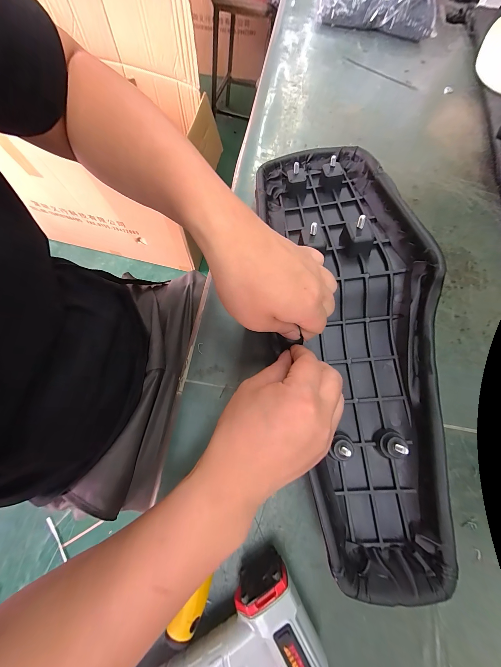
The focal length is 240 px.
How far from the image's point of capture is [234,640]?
0.675ft

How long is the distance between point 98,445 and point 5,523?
3.354ft

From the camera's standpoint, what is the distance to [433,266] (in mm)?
219

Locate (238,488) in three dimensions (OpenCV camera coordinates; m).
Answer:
(-0.008, 0.105, 0.163)

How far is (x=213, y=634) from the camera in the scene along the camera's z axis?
213 millimetres

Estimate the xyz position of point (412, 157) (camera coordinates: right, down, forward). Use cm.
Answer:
(31.2, -33.9, 46.5)

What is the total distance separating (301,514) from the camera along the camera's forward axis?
264mm

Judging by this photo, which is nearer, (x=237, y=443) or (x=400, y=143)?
(x=237, y=443)

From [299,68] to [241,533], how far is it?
2.728 ft

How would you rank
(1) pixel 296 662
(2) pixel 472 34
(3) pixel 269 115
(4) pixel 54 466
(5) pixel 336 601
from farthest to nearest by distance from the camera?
(2) pixel 472 34 > (3) pixel 269 115 > (4) pixel 54 466 > (5) pixel 336 601 > (1) pixel 296 662

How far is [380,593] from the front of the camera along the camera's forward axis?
0.20 metres

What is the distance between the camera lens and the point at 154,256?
1093 millimetres

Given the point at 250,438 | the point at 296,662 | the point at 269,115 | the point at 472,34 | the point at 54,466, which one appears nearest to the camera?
the point at 250,438

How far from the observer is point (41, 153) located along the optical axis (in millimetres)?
697

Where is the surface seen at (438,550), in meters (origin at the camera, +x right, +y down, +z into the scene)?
(0.156, 0.180, 0.201)

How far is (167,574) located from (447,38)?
1.11 meters

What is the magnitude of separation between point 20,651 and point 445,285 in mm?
554

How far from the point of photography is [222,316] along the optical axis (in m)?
0.34

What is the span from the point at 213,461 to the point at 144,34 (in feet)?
4.05

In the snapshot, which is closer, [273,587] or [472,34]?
[273,587]

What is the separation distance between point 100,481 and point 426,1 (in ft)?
3.77

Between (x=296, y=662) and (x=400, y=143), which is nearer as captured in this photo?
(x=296, y=662)

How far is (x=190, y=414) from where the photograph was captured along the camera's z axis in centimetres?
30.1
